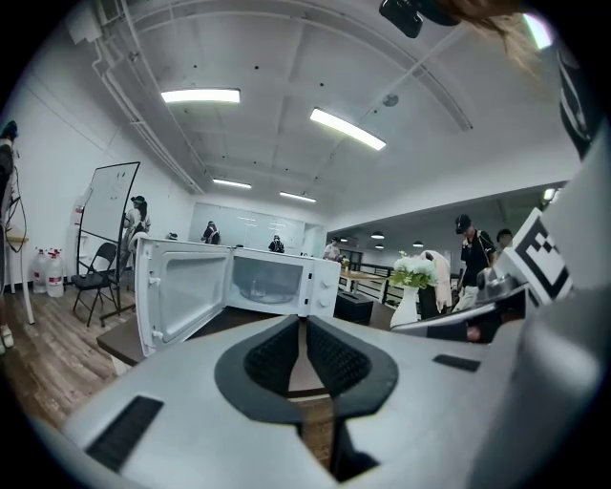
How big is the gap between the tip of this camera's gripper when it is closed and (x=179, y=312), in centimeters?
35.3

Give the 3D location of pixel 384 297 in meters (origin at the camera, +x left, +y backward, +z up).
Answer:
(-1.785, -2.893, -1.196)

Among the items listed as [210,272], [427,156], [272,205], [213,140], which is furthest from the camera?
[272,205]

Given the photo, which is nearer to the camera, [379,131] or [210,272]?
[210,272]

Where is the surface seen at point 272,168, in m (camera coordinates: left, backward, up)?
(1.125, -4.651, 2.660)

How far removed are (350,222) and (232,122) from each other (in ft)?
14.53

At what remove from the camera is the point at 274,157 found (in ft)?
13.13

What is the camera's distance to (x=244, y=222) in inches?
199.69

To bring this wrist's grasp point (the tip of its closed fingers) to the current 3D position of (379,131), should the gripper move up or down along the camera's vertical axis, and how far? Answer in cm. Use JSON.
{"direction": "up", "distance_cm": 243.0}

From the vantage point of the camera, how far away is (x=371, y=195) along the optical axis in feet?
12.47

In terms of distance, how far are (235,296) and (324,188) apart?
5.58m

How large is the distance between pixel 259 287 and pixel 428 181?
3.44 meters

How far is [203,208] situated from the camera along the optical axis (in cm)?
469.8

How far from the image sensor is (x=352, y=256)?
19.817 feet

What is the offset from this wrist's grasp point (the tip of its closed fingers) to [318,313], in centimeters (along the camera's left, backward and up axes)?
(-4.4, -40.8, -21.2)

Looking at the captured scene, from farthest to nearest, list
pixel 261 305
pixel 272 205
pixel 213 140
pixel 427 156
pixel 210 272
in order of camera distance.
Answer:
pixel 272 205 → pixel 213 140 → pixel 427 156 → pixel 261 305 → pixel 210 272

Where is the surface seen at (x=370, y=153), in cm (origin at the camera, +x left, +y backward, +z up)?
(-169.1, -314.1, 233.3)

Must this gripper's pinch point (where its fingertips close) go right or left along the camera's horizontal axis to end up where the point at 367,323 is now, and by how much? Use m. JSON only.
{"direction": "right", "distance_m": 0.267}

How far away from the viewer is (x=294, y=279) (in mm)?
576

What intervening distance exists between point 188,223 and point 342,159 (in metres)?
5.58

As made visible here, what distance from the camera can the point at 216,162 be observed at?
13.427ft

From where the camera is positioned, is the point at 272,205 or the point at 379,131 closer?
the point at 379,131

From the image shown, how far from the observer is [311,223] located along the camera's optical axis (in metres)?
5.76

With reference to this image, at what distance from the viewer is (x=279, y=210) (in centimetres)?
546.2

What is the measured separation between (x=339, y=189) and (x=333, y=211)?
920 mm

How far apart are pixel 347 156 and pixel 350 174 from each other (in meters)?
0.94

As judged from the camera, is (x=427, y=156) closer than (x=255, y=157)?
Yes
